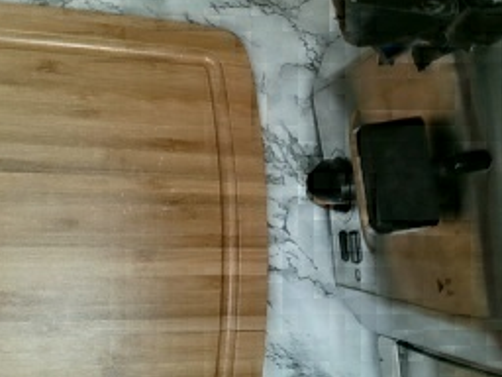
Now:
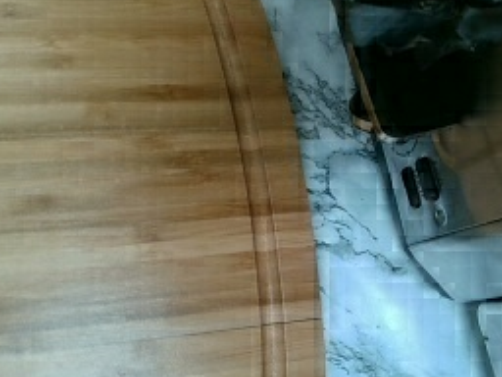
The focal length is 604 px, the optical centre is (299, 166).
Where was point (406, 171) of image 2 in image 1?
[342, 234]
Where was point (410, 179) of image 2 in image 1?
[344, 240]
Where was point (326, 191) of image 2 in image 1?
[283, 227]
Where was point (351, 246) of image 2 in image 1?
[297, 272]
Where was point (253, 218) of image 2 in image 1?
[224, 250]
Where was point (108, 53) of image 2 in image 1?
[127, 109]
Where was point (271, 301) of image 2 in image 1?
[229, 313]
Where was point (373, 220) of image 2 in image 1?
[316, 254]
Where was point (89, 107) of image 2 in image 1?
[108, 151]
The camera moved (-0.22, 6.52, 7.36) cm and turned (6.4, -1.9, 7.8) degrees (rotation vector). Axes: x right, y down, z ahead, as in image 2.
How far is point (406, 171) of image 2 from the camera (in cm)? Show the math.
Same point in image 1: (342, 234)
Lens distortion: small
With the camera's turn undone = (342, 234) rotated by (-6.4, 1.9, -7.8) degrees = (377, 296)
Disparity in y = 296 - 171 = 125 px
Pixels from centre = 296 - 166 = 130 px
Depth = (focal length * move down - pixels from centre * move ahead) / disparity = (604 * 6.52 - 130 * 7.36) / 125 = (3938.08 - 956.8) / 125 = 2981.28 / 125 = 23.9 cm
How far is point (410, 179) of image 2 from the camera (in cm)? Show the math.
Same point in image 1: (344, 240)
Lens distortion: small
With the camera's turn undone = (344, 240) rotated by (-6.4, 1.9, -7.8) degrees = (380, 301)
Disparity in y = 301 - 179 = 122 px
Pixels from centre = 301 - 166 = 135 px
Depth = (focal length * move down - pixels from centre * move ahead) / disparity = (604 * 6.52 - 135 * 7.36) / 122 = (3938.08 - 993.6) / 122 = 2944.48 / 122 = 24.1 cm
